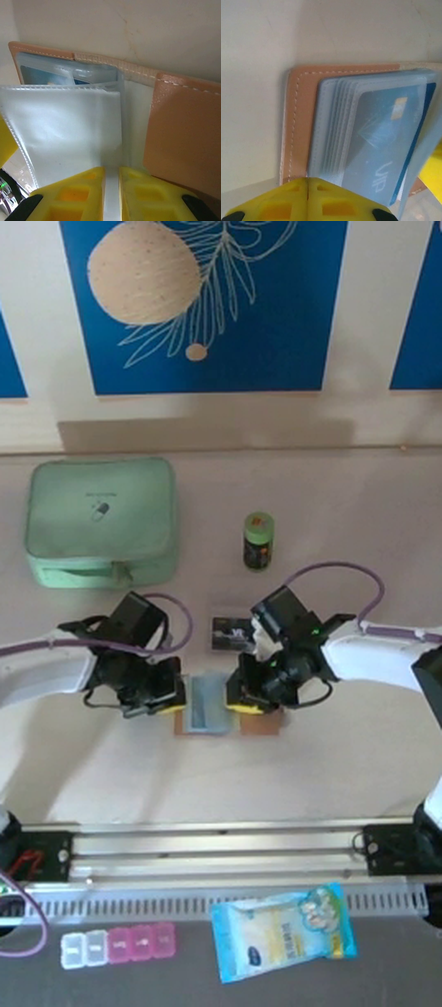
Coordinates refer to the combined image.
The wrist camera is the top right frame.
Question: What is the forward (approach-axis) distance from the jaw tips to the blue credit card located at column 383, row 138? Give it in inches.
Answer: 0.5 in

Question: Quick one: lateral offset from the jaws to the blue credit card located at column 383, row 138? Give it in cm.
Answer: right 3.5 cm

